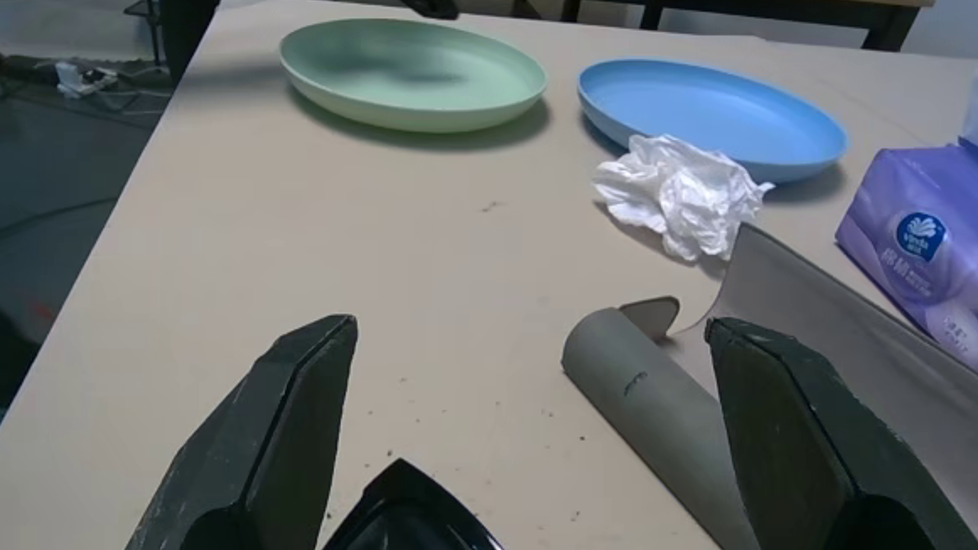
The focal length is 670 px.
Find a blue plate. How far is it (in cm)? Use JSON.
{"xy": [722, 112], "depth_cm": 51.8}
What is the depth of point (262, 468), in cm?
8.2
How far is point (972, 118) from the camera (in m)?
0.333
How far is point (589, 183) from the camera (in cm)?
39.7
